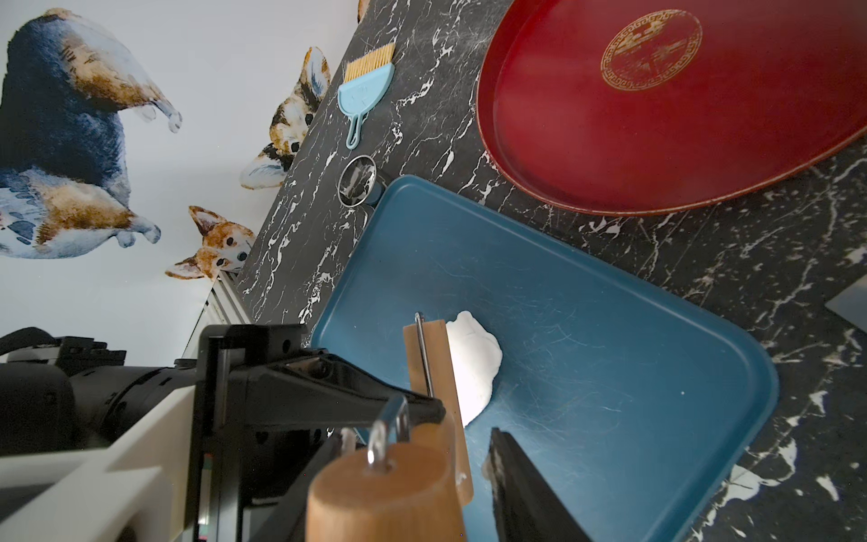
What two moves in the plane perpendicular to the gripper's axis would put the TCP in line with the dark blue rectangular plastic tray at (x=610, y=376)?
right: 14.4 centimetres, down: 8.1 centimetres
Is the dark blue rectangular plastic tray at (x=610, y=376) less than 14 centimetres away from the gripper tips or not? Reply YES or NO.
NO
